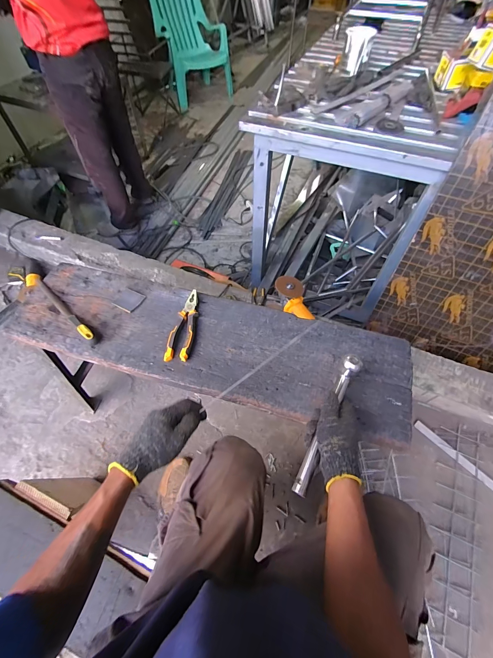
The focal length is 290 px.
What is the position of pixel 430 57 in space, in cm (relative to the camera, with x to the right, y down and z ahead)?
(72.2, -106.5, 112.6)

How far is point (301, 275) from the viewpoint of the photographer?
5.310ft

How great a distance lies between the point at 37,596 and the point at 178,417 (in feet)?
0.799

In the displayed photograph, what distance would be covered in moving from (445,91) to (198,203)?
4.981 ft

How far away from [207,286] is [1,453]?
0.881m

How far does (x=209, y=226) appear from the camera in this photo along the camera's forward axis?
1.940 m

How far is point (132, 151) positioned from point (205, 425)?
1.738 meters

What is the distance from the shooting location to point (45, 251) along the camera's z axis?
51.33 inches

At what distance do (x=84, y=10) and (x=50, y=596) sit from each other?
178.6 centimetres

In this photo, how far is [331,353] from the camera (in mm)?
653

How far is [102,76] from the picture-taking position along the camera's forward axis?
1.287 meters

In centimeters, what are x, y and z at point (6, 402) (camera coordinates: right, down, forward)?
(-84.8, 26.2, 101.7)

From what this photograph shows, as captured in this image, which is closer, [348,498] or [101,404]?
[348,498]

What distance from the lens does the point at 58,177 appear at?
79.23 inches

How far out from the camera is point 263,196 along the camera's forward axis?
3.461 feet

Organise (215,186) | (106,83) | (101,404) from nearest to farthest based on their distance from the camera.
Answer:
(101,404) → (106,83) → (215,186)

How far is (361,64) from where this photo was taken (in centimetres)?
101.6

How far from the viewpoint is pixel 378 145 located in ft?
2.552

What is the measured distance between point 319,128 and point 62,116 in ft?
4.244

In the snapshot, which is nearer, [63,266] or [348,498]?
[348,498]

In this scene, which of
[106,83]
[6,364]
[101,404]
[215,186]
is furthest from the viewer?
[215,186]

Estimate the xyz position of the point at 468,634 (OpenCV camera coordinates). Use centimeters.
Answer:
(53.1, 73.2, 68.8)

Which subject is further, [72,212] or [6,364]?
[72,212]
